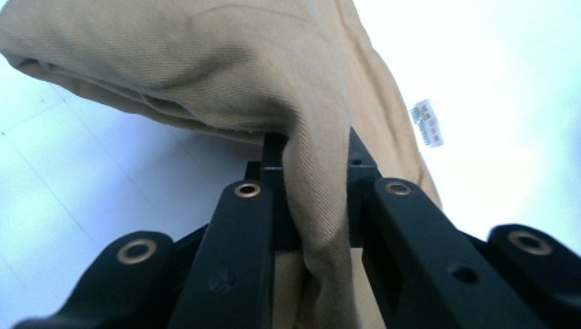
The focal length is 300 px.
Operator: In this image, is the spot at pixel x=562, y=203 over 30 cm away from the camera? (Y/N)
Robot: N
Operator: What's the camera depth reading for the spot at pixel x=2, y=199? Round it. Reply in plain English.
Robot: The spot at pixel x=2, y=199 sits about 13 cm away.
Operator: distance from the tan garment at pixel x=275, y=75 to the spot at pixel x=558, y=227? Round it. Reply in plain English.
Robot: It's about 24 cm.
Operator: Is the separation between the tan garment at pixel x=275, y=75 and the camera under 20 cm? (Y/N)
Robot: Y
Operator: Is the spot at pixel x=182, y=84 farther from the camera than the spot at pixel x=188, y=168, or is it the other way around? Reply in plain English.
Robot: I'd go with the spot at pixel x=188, y=168.
